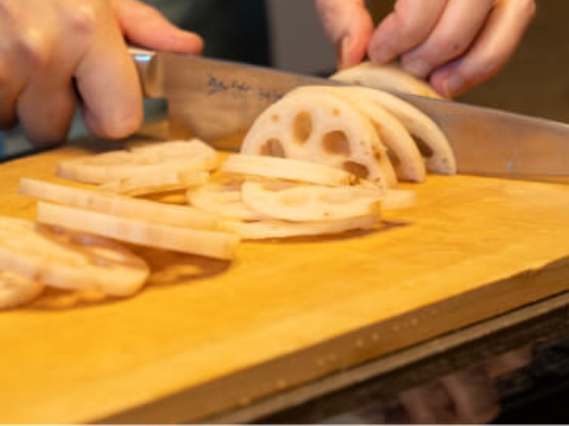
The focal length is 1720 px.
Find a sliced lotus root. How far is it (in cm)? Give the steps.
Pixel: (140, 231)
Edges: (38, 213), (234, 249)
Size in pixels = sqrt((234 - 38)^2 + (249 - 213)^2) = 199 px
Real size: about 6.6 cm
Depth = focal length * real size / size in pixels = 1720 * 6.6 / 199 = 57.0 cm
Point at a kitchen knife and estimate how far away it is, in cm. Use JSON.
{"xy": [466, 124], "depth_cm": 67.3}
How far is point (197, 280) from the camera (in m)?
0.576
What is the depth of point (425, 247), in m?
0.598
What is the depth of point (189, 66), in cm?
73.1
